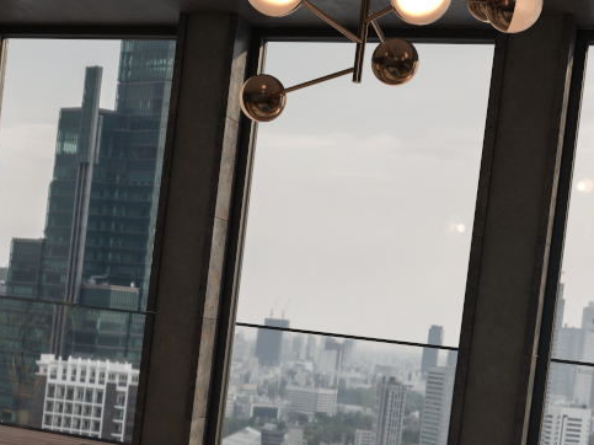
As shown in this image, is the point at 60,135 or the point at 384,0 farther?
the point at 60,135

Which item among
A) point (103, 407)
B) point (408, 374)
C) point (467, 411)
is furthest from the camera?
point (103, 407)

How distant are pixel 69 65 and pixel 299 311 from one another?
90.2 inches

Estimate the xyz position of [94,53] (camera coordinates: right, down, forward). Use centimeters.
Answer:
(-132, -109, 720)

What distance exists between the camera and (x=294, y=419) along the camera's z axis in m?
6.44

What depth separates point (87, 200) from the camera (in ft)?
23.3

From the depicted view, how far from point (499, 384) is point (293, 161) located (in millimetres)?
1858

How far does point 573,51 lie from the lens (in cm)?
609

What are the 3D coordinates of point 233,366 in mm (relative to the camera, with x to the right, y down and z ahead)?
(-392, 886, 6613)

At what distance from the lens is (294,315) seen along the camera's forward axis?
6.53 metres

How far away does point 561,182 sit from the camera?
6086 millimetres

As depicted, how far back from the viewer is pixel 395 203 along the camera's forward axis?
641cm

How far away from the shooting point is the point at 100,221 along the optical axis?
277 inches

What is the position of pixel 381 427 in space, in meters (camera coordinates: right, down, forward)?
(0.50, 1.19, 6.26)

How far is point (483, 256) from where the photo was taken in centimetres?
594

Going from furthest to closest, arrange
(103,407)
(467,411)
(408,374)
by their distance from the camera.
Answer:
(103,407)
(408,374)
(467,411)

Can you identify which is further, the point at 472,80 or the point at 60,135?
the point at 60,135

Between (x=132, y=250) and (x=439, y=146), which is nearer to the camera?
(x=439, y=146)

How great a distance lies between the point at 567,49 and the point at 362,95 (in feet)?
4.04

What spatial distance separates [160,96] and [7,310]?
175 cm

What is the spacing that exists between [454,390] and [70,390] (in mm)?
2515

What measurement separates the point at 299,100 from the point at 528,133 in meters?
1.45

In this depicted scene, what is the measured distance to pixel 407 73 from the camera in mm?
4440
